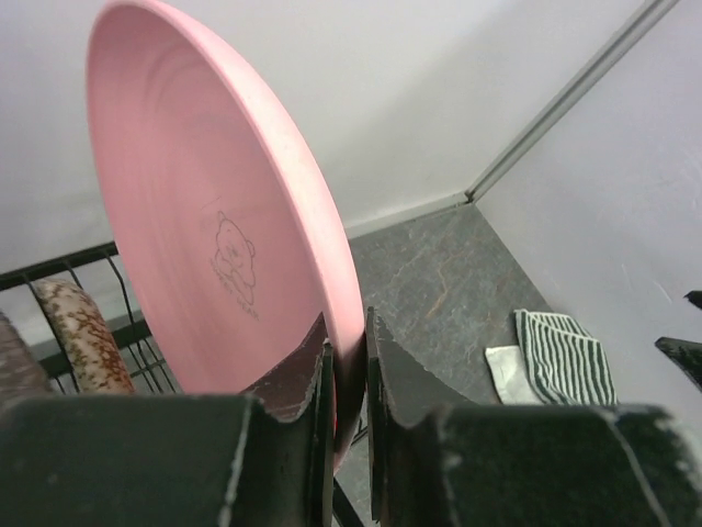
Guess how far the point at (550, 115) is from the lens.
30.4 inches
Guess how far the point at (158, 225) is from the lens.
9.1 inches
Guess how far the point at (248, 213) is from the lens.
6.8 inches
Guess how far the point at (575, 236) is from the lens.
32.3 inches
